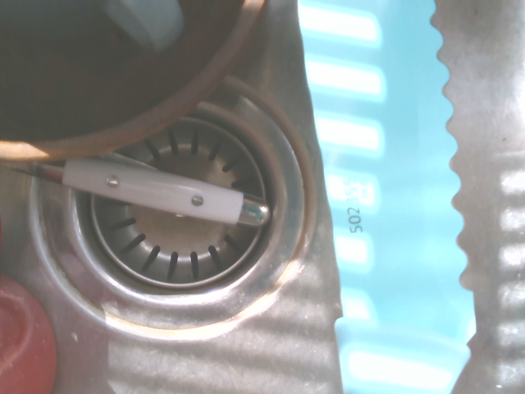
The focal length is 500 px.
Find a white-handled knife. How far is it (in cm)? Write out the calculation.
Location: (165, 192)
Edge pixels: (65, 163), (268, 219)
Apparent size = sqrt((268 - 65)**2 + (219 - 163)**2) = 211 px
Actual size ~ 8.5 cm
Depth = focal length * actual size / apparent size = 500 * 8.5 / 211 = 20.1 cm
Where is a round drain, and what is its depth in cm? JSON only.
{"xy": [176, 225], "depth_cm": 22.1}
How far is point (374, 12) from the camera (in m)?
0.213
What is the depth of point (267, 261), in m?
0.214
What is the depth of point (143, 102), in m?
0.184
